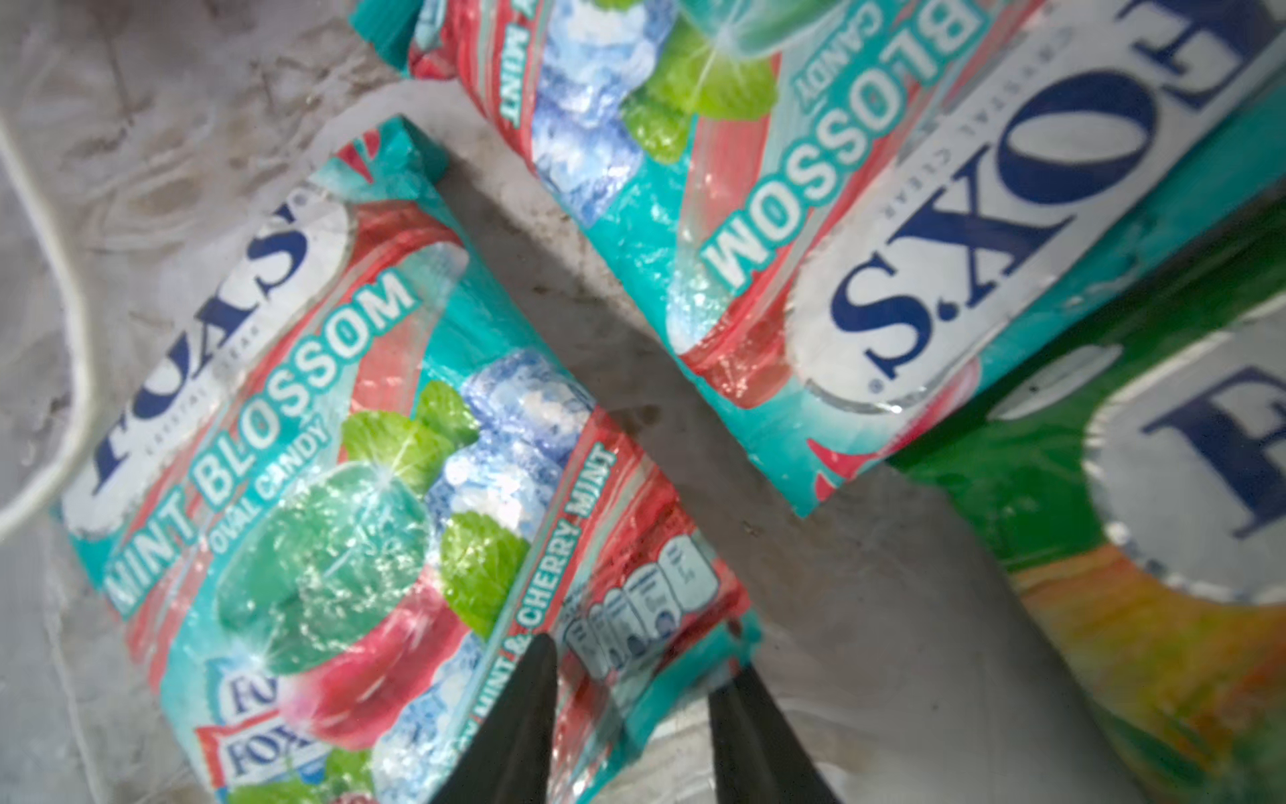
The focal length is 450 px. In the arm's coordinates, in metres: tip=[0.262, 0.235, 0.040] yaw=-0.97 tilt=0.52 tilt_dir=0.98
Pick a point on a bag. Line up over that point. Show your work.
Bag: pixel (359, 495)
Where the gripper would land: (628, 656)
Error right in the image: about -0.054 m
Error up in the image: about 0.032 m
Image right, in the arm's axes = (cos(yaw), sin(yaw)) = (cos(-0.97), sin(-0.97)) = (0.565, -0.825)
Image up, in the arm's axes = (-sin(yaw), cos(yaw)) = (0.825, 0.565)
Move = error right * image right + error up * image up = -0.054 * (0.565, -0.825) + 0.032 * (0.825, 0.565) = (-0.004, 0.063) m
Goal = tip + move = (0.262, 0.235) + (-0.004, 0.063) = (0.258, 0.298) m
Length of the move = sqrt((-0.004)^2 + 0.063^2) = 0.063 m
Lined up already (within 0.02 m)? 0.063 >= 0.02, so no
